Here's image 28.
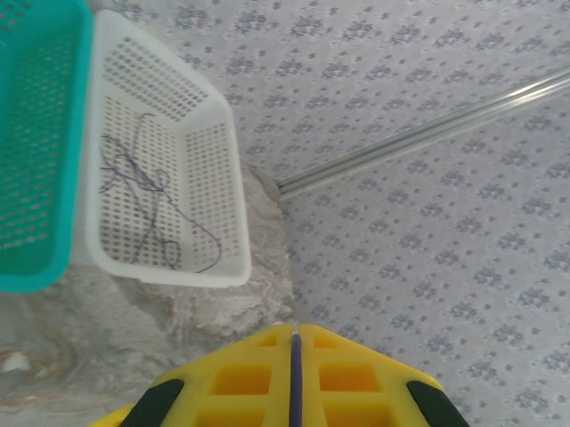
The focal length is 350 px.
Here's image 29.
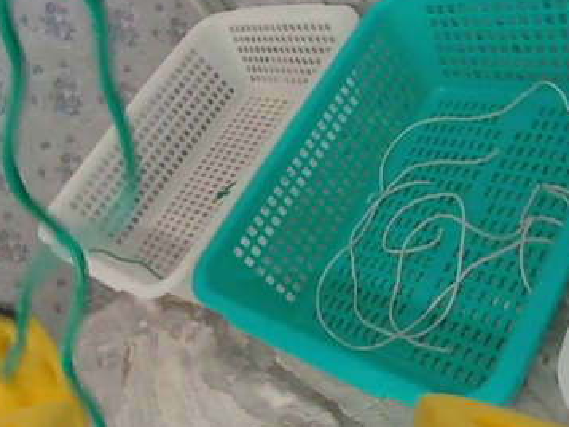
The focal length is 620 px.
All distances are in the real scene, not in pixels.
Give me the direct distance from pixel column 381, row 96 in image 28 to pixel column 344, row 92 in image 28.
Around 3.4 in, point to point.
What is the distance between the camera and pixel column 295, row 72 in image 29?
Roughly 28.7 in.
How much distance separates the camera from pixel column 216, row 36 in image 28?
Maybe 21.0 in.
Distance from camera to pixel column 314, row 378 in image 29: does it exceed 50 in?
No
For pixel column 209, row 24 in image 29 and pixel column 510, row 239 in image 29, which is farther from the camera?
That would be pixel column 209, row 24 in image 29.
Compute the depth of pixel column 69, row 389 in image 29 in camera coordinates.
Pixel column 69, row 389 in image 29 sits about 7.1 in away.
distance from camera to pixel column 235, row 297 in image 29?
About 19.0 in.
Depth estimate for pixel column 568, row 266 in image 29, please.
About 13.6 in from the camera.
